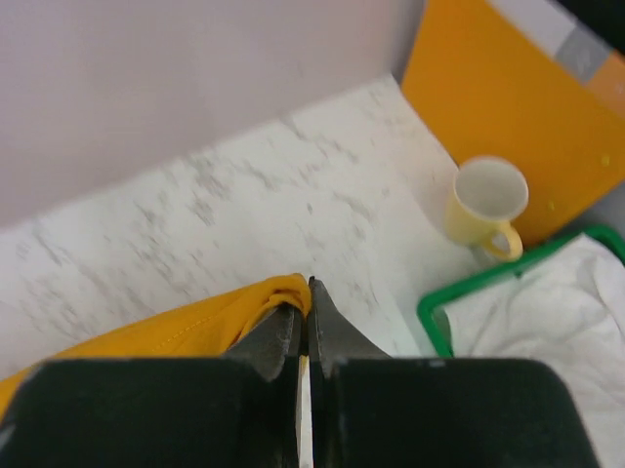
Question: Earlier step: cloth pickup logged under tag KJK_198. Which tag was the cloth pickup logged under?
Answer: KJK_198

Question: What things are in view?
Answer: A dark gripper, a yellow-orange cloth, a pale yellow mug, a green-rimmed container with white material in it, and an orange box-like object on a marble-patterned surface.

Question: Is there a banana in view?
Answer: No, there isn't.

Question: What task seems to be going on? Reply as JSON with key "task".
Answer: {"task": "handling a yellow-orange cloth with the gripper"}

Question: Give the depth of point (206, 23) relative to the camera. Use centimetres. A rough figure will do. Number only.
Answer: 44

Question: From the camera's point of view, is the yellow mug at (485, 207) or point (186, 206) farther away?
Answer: point (186, 206)

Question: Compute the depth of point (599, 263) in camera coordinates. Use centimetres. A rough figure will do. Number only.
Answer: 41

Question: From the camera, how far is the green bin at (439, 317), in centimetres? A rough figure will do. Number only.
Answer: 43

